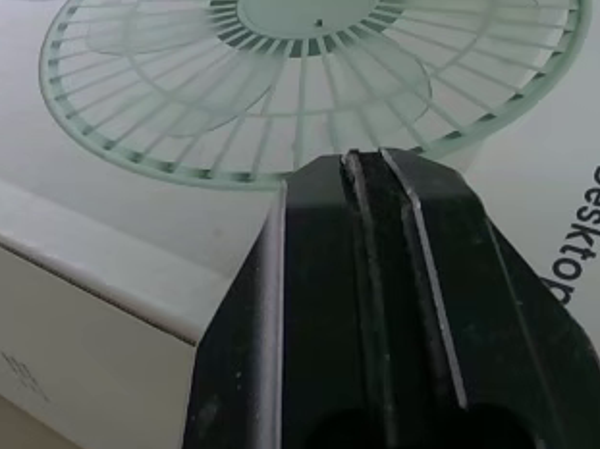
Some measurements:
The camera depth at the surface at 58,124 is 13.2 centimetres.
Between the surface at 392,272 and the surface at 525,220, the one closer to the camera is the surface at 392,272.
The estimated depth of the surface at 400,218 from the camera is 8.2 centimetres.
From where the picture was taken, the surface at 519,286 is about 7.3 centimetres away.
Measured from the camera, the surface at 166,226 is 11.2 centimetres away.
The direct distance between the surface at 392,272 and the surface at 525,220 works out to 3.9 centimetres.
From the lens, the surface at 141,216 is about 11.4 centimetres away.
